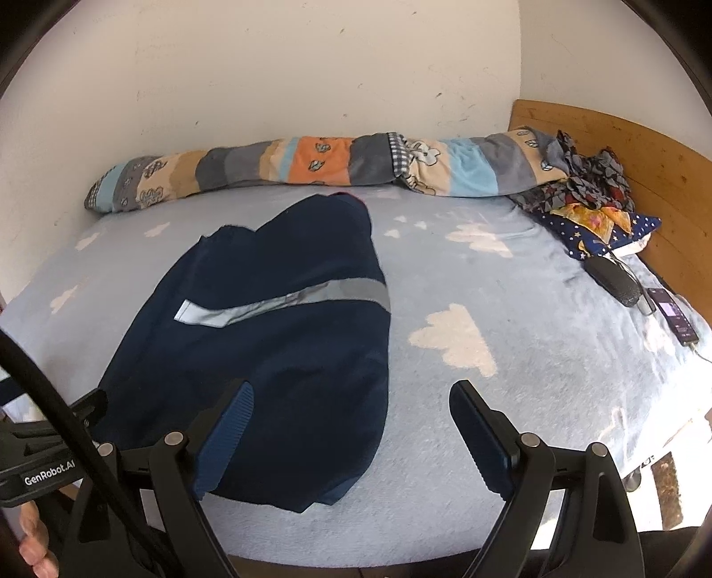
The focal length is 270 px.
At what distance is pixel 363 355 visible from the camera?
7.79 inches

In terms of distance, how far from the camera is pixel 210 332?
0.775 feet

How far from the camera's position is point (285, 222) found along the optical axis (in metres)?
0.30

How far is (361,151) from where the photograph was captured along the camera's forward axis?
0.67 m

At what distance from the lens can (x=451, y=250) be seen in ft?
1.40

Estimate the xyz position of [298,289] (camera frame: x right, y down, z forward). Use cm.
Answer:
(-4.8, -1.6, 25.0)

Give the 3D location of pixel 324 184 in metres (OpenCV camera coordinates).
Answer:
(-0.073, -0.338, 0.703)

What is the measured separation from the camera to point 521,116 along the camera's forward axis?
0.88 meters

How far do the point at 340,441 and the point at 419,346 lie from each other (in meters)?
0.15

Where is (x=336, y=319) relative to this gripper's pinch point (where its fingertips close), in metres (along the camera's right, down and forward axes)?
(-0.012, -0.027, 0.088)

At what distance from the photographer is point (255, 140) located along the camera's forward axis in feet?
3.52

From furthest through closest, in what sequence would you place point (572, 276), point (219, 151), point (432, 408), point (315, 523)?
point (219, 151) > point (572, 276) > point (432, 408) > point (315, 523)

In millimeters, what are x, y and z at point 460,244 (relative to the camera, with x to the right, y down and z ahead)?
(192, -108, 442)

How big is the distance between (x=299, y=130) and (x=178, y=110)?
0.67m

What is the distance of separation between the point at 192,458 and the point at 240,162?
2.708ft

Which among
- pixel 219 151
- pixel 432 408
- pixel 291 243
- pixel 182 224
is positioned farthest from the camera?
pixel 219 151

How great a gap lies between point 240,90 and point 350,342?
4.434 feet

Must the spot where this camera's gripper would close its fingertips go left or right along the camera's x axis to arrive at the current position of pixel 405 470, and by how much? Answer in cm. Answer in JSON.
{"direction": "right", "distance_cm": 4.0}

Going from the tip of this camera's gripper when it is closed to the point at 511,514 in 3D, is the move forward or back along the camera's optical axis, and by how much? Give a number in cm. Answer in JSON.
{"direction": "back", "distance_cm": 8.8}

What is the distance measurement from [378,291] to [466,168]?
0.61 metres

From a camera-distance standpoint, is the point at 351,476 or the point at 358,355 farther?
the point at 358,355

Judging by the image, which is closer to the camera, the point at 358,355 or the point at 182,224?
the point at 358,355

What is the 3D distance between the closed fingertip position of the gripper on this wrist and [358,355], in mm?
68

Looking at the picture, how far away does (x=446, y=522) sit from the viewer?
0.14 meters

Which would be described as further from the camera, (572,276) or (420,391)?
(572,276)

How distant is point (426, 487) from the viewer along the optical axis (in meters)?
0.17

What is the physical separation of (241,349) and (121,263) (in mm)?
470
